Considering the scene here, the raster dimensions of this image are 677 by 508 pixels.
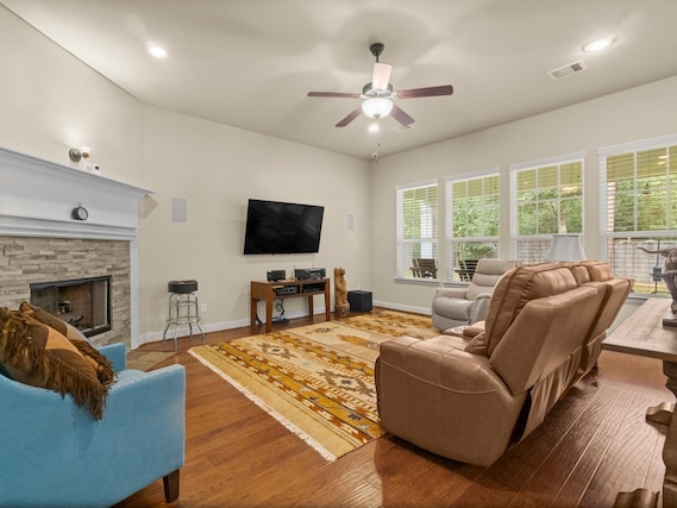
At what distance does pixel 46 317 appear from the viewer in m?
1.49

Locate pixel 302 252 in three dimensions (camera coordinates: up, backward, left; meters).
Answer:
(0.02, -5.67, 0.61)

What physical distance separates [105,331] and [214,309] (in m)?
1.44

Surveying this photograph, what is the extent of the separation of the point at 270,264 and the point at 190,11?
349 cm

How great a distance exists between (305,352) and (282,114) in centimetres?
303

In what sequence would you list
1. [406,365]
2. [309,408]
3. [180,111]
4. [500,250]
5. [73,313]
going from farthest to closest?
[500,250] > [180,111] > [73,313] > [309,408] > [406,365]

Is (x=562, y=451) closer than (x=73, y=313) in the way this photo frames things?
Yes

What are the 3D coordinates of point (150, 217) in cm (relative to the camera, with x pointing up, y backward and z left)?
(46, -416, 236)

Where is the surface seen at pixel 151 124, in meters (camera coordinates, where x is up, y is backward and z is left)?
(1.62, -4.16, 2.34)

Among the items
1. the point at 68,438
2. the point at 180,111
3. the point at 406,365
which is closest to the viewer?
the point at 68,438

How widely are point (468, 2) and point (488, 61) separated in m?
0.92

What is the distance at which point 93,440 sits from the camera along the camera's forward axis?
4.02 feet

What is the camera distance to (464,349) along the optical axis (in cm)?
186

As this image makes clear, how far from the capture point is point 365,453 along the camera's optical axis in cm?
187

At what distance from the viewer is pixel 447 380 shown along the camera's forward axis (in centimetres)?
170

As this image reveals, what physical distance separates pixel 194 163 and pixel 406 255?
12.9 feet

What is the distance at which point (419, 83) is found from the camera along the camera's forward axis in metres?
3.67

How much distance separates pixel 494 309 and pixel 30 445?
1.94 metres

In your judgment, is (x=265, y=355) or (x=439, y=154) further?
(x=439, y=154)

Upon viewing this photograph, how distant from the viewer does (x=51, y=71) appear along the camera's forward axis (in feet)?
9.37

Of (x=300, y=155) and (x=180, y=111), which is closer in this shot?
(x=180, y=111)

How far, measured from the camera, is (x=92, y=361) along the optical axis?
1336 mm

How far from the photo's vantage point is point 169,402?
1462 mm
